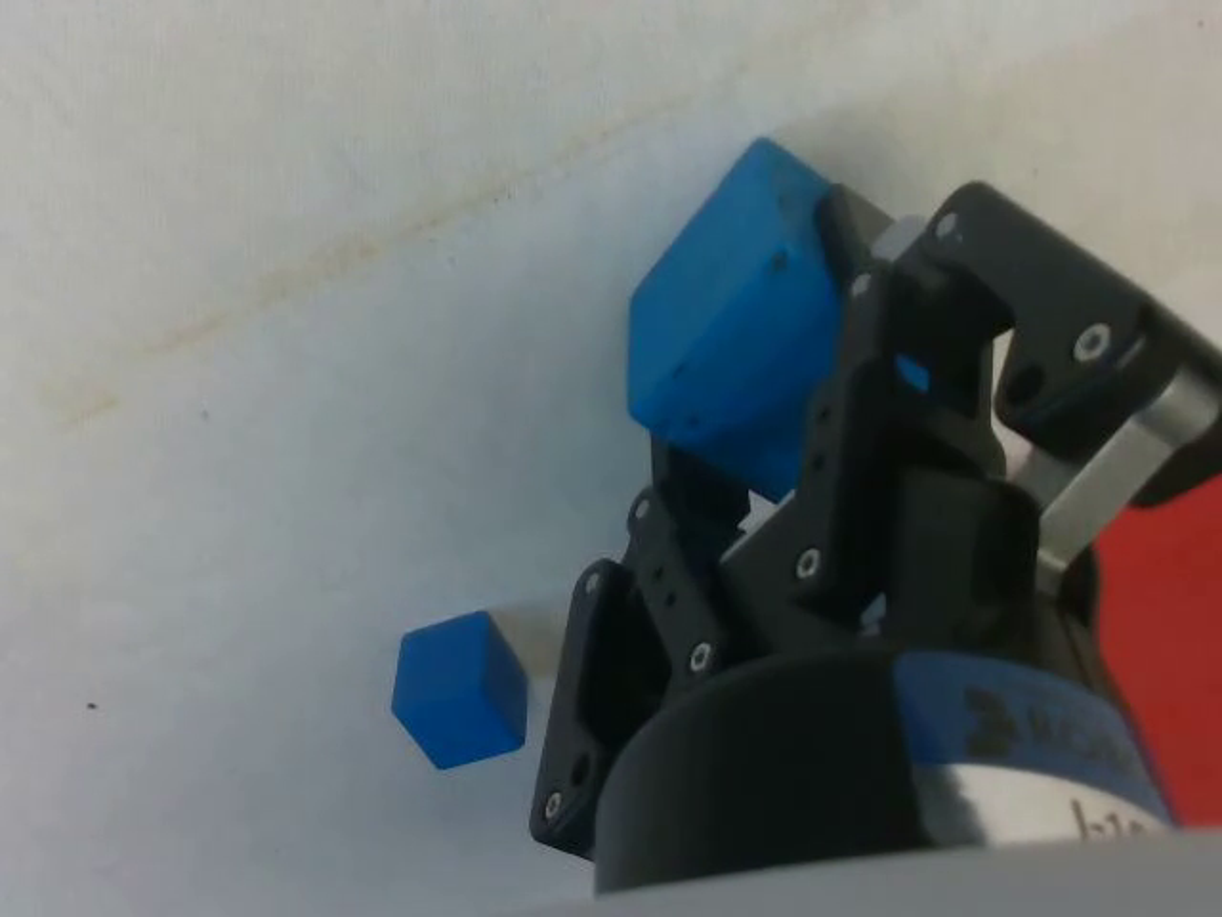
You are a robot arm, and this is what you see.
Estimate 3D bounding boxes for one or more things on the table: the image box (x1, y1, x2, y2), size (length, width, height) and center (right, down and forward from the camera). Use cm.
- small blue cube: [391, 611, 527, 770], [3.0, 2.9, 2.9], [-4.3, 6.6, 33.7] cm

